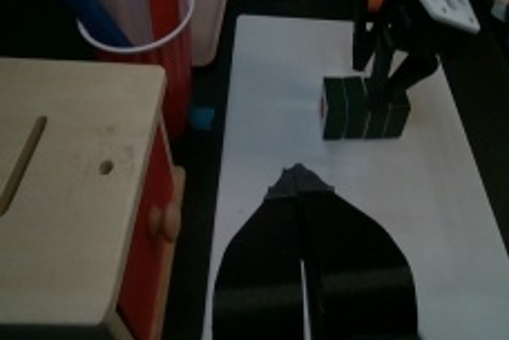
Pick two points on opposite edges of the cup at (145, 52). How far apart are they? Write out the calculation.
Physical size ≈ 5.9 cm
Edge pixels: (96, 51), (190, 53)
Apparent size = √((190 - 96)² + (53 - 51)²) = 94 px
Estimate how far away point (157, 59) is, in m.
0.22
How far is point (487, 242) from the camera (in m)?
0.24
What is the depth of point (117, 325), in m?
0.15
